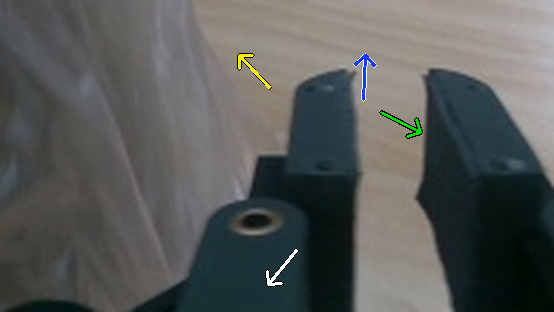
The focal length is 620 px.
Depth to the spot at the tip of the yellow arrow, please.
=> approx. 29.2 cm
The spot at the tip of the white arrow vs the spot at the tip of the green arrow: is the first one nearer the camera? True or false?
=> true
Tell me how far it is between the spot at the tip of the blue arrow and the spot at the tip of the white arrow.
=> approx. 22.7 cm
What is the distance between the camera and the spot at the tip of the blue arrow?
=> approx. 27.9 cm
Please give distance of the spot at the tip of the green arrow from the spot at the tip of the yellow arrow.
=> approx. 9.5 cm
